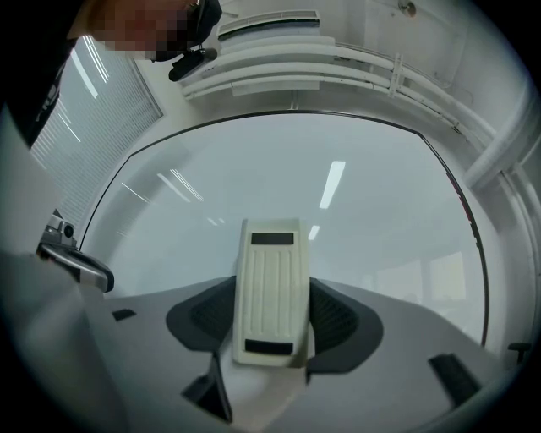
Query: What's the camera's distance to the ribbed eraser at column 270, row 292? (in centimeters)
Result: Around 7.9 centimeters.
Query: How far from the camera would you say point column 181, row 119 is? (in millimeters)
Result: About 1005 millimeters.
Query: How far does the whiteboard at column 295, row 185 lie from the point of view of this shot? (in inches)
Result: Around 6.3 inches.
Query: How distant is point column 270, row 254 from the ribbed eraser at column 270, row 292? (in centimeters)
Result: About 2.6 centimeters.
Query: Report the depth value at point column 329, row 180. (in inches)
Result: Point column 329, row 180 sits about 6.2 inches away.
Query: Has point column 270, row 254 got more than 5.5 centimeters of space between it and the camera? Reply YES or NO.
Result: YES.
